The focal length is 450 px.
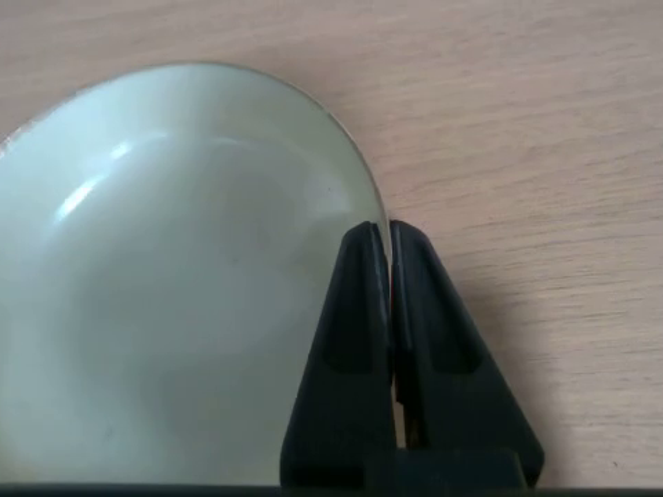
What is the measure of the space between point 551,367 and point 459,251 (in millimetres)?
47

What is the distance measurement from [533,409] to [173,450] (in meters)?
0.115

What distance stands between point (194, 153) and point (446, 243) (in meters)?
0.100

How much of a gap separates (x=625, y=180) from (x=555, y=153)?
25 mm

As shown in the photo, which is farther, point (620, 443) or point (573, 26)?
point (573, 26)

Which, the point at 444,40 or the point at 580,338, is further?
the point at 444,40

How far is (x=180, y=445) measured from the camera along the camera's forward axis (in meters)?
0.151

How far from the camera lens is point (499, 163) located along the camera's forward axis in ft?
0.553

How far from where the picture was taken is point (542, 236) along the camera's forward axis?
152 mm

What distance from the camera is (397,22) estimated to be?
0.194 m

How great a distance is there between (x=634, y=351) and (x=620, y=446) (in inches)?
1.09

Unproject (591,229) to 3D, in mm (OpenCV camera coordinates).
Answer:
(89, -6, 149)

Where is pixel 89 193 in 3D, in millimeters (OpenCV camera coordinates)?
(-94, -21, 179)

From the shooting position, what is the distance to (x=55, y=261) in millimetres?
175

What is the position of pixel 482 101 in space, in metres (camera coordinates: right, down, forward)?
(0.061, -0.060, 0.180)

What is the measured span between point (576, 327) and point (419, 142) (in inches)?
3.52

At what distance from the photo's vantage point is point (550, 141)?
0.550 feet

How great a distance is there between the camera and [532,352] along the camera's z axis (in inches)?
5.37

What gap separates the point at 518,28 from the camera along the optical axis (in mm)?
185

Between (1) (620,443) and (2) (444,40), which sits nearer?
(1) (620,443)

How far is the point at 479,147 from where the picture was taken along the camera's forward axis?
0.569 feet
